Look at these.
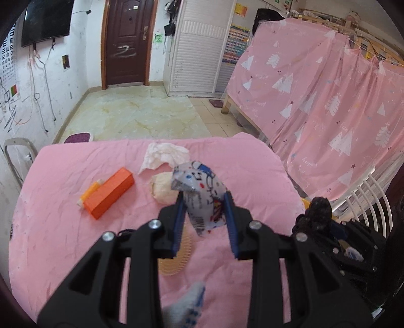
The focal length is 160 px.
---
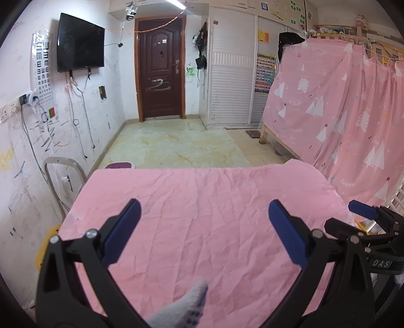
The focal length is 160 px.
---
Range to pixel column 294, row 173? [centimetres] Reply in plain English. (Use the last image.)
Somewhere near 33.8 centimeters.
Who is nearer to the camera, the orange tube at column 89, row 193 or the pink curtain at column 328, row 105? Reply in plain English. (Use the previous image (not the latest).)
The orange tube, I think.
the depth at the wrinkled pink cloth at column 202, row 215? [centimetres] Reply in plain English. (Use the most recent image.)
Depth: 24.6 centimeters.
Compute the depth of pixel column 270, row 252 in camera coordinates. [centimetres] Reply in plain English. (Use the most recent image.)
Around 18.1 centimeters.
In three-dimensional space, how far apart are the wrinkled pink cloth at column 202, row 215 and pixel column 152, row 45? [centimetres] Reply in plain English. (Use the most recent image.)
My estimate is 299.5 centimeters.
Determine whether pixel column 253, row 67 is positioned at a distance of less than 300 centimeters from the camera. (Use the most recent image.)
yes
